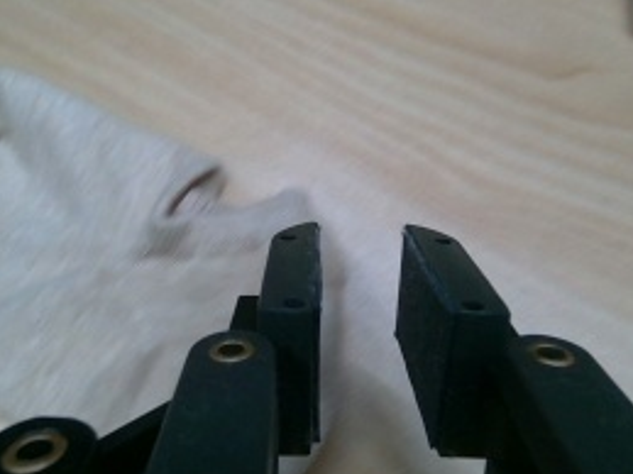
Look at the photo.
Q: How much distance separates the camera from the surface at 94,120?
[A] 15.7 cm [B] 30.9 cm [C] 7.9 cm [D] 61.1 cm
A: [A]
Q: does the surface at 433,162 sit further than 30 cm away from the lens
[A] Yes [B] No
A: [B]
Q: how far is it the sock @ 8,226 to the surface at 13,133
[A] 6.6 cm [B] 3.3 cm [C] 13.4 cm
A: [B]
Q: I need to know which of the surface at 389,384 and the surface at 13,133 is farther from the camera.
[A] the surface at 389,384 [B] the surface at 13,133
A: [B]
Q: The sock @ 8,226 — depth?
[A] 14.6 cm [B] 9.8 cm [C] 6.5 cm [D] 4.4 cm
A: [A]
